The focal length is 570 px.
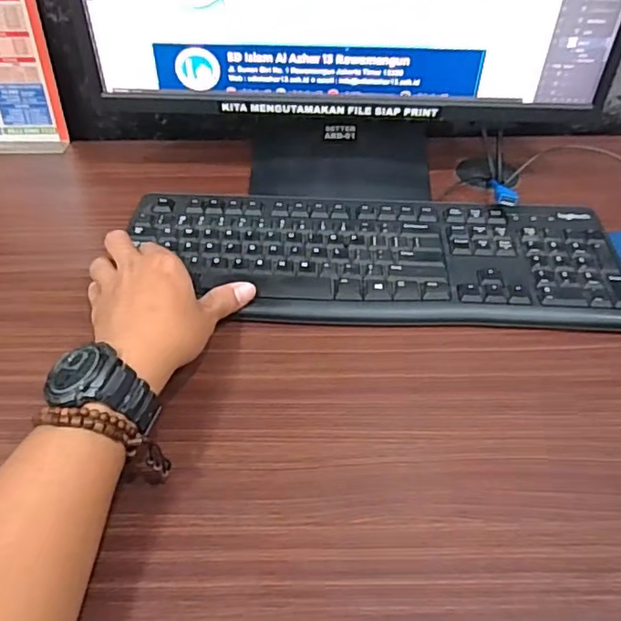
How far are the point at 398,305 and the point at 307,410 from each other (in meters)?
0.12

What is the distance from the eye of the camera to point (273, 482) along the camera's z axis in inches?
14.59

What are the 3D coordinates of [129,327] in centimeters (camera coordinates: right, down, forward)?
(-11.4, 0.9, 35.3)

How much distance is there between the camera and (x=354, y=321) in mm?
451

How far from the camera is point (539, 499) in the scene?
36.3 cm

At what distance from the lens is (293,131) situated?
0.65m

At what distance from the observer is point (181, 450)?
1.257ft

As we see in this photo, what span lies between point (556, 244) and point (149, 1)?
42.3cm

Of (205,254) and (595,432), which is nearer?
(595,432)

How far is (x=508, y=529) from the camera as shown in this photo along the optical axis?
1.142 feet

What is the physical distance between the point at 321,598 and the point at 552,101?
481 millimetres

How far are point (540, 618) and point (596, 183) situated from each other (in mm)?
475

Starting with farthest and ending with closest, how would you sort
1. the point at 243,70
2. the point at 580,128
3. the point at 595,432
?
the point at 580,128, the point at 243,70, the point at 595,432

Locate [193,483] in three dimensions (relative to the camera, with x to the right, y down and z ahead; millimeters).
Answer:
(-75, 109, 368)

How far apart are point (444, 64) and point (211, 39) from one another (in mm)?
219

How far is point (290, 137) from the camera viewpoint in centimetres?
64.4

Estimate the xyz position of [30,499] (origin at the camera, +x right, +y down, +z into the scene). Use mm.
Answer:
(-136, 90, 276)

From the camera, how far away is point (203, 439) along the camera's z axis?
0.39 m

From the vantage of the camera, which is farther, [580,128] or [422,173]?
[580,128]

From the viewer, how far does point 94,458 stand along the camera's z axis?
0.980 ft

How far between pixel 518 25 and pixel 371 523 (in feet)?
1.42

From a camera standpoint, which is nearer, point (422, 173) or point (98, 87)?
point (98, 87)

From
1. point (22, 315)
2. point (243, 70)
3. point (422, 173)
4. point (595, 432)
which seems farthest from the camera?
point (422, 173)
